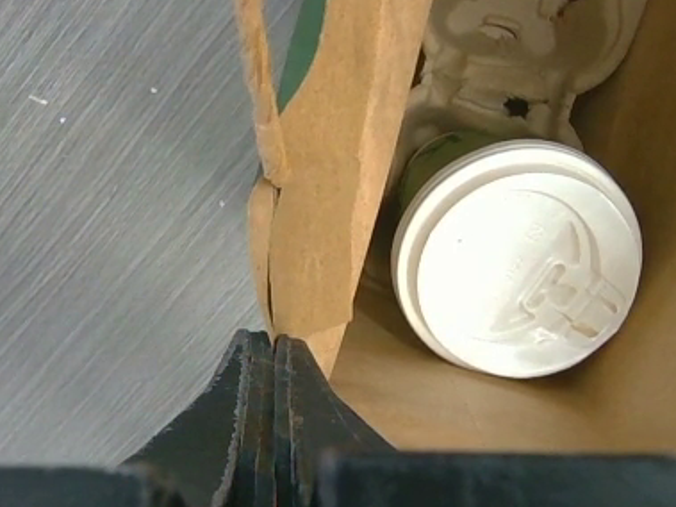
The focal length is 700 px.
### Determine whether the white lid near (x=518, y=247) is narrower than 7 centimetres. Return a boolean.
false

